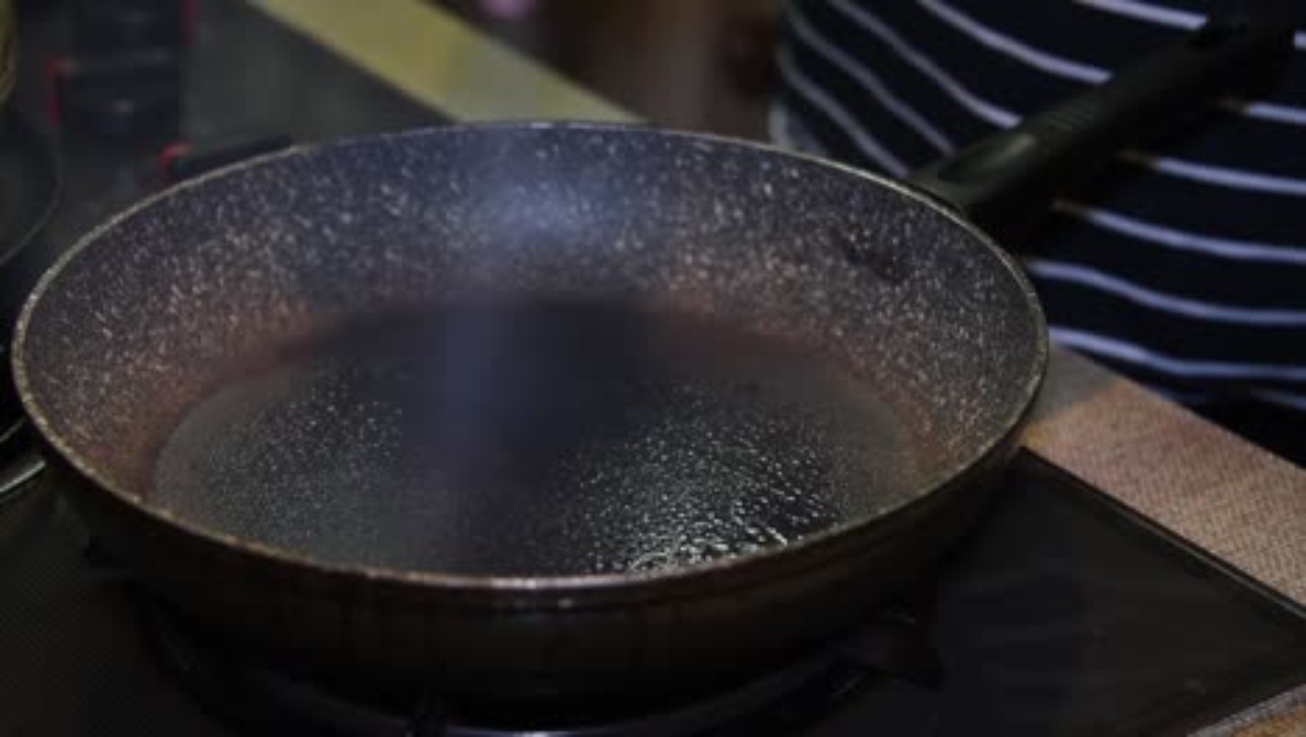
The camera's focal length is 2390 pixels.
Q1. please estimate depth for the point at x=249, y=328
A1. 74.5cm

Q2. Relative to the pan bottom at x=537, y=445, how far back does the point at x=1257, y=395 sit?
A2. 21.3cm

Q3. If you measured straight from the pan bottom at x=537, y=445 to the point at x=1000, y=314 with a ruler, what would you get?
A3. 13.8cm

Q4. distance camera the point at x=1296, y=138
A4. 84.1cm

